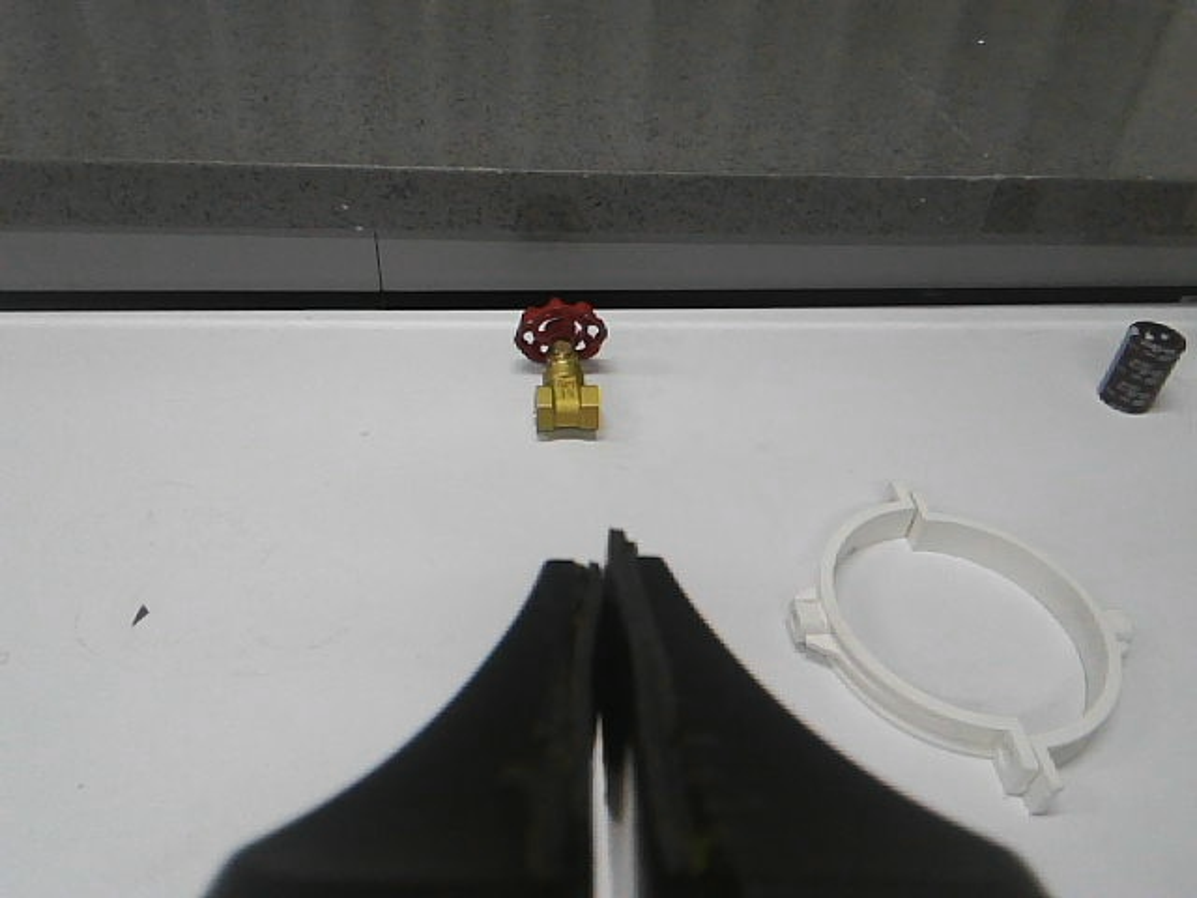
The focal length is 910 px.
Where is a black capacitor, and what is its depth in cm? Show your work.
Position in the image: (1149, 350)
Opposite edges: (1120, 411), (1162, 325)
Size in the image = √((1162 − 1120)² + (411 − 325)²) = 96 px
Physical size ≈ 5.3 cm
Depth = focal length × physical size ÷ size in the image = 910 × 5.3 ÷ 96 = 50.2 cm
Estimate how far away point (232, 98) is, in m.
0.569
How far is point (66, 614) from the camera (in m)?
0.388
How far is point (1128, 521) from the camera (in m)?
0.466
